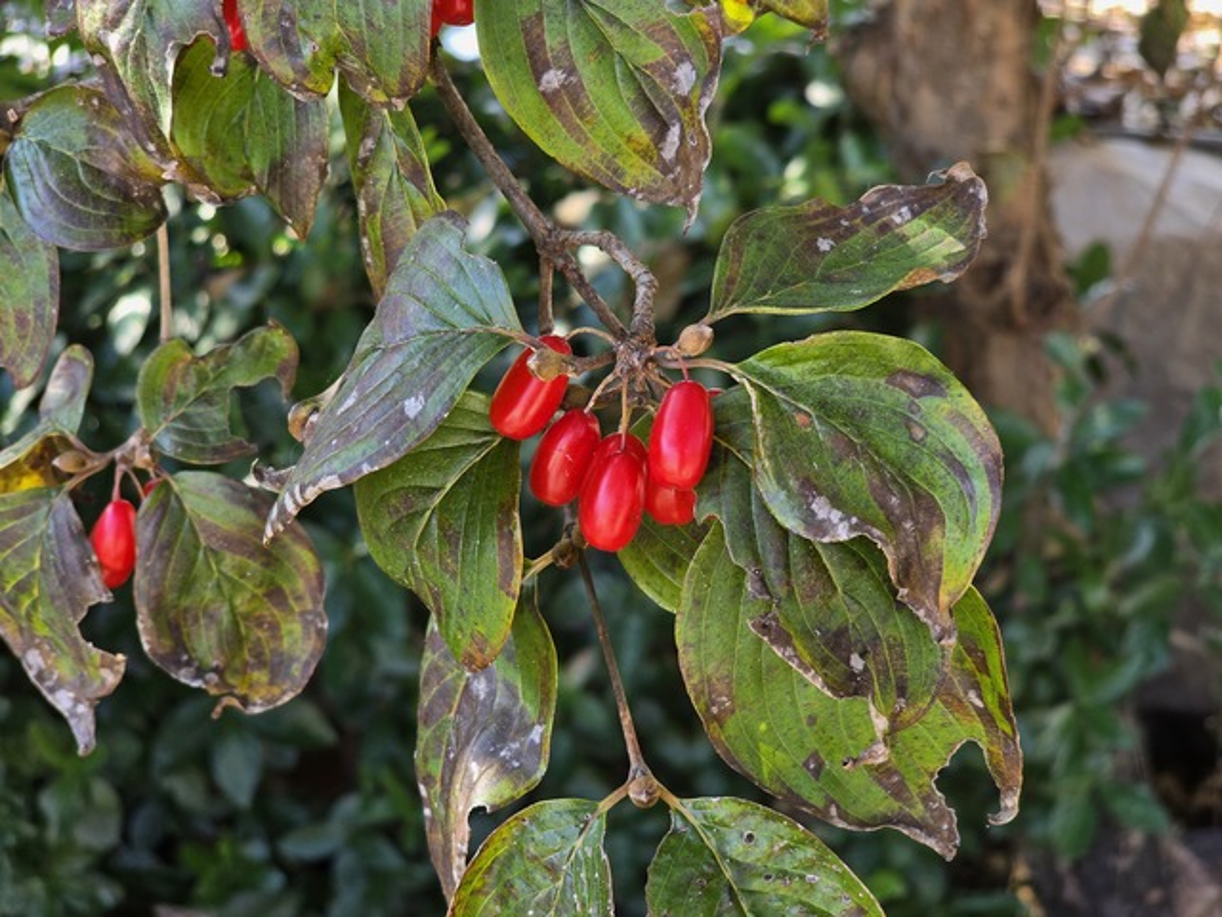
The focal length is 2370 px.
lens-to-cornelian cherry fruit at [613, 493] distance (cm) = 30.9
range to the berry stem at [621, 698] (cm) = 33.0
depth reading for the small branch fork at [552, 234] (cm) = 33.4
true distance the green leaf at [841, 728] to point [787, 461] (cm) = 4.8
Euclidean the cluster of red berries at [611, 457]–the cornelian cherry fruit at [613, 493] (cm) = 0.5
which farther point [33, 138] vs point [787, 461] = point [33, 138]
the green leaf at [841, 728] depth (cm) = 32.7
